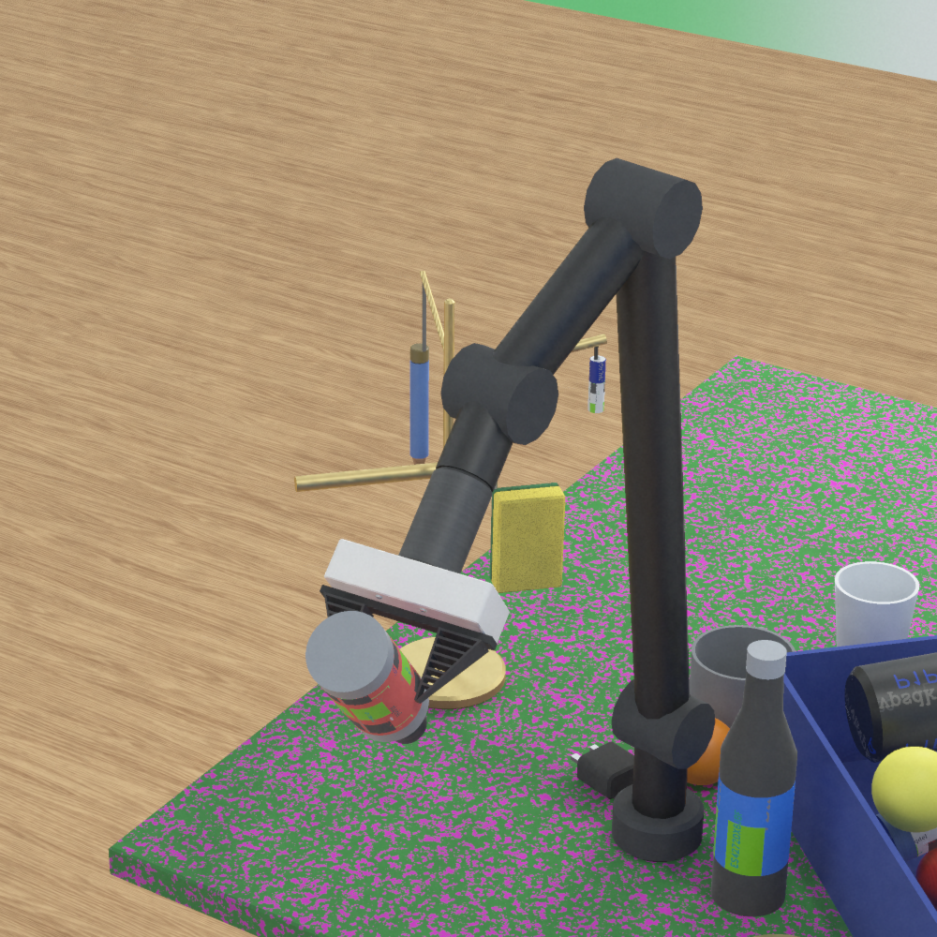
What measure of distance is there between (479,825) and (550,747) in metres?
0.133

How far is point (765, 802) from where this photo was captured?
1954mm

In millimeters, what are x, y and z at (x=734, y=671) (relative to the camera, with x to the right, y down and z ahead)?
(239, 182, 2257)

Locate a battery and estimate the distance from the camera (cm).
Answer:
(597, 384), 220.2 cm

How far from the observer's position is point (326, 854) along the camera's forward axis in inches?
81.60

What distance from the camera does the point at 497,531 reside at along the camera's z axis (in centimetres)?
203.5

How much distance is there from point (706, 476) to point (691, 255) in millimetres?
2926

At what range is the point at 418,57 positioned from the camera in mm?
6743

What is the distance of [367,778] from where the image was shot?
2170mm

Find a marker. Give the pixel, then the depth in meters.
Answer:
[419,403], 2.283 meters

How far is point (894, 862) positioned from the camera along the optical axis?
1.879 m

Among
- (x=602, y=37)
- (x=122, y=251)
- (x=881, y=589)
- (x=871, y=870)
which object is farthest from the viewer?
(x=602, y=37)

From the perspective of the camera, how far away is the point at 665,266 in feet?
5.893

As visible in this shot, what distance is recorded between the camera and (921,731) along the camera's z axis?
6.685ft

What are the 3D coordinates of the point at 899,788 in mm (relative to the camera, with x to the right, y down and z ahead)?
(332, 246, 1934)

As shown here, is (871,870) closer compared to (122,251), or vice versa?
(871,870)

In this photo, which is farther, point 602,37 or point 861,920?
point 602,37

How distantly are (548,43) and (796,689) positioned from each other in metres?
4.906

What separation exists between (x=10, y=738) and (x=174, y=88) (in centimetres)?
300.9
